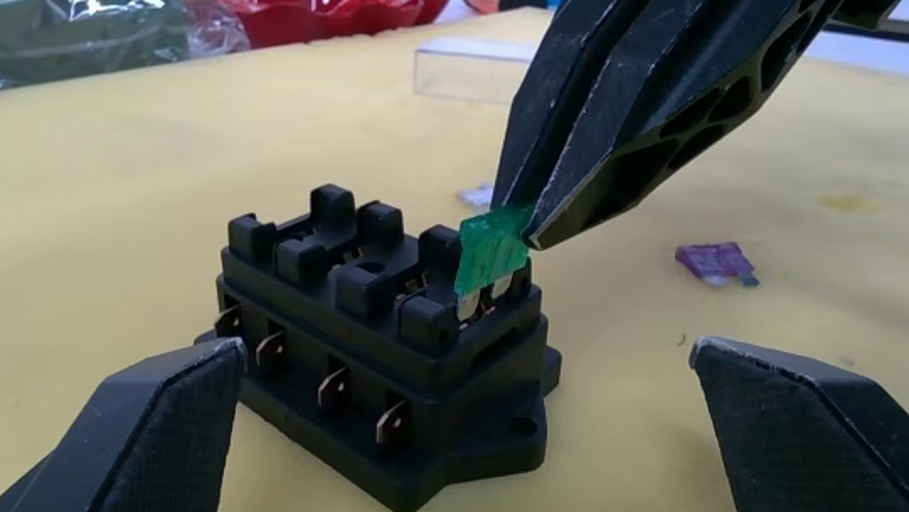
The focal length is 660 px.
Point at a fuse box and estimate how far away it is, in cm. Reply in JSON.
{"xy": [381, 368], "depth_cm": 12.5}
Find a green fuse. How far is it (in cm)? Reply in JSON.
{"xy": [485, 251], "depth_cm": 11.2}
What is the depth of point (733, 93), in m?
0.103
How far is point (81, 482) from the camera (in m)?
0.061
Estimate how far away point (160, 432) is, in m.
0.071
